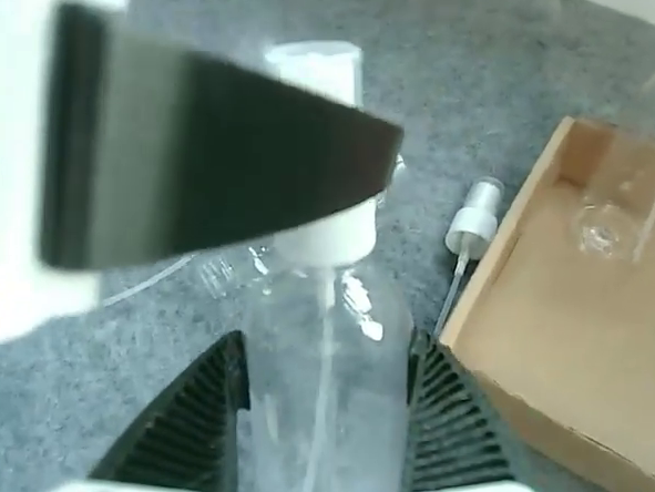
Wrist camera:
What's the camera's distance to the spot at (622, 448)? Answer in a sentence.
It's roughly 192 mm from the lens.
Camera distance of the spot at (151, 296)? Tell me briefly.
About 248 mm from the camera.
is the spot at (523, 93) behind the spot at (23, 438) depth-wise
yes
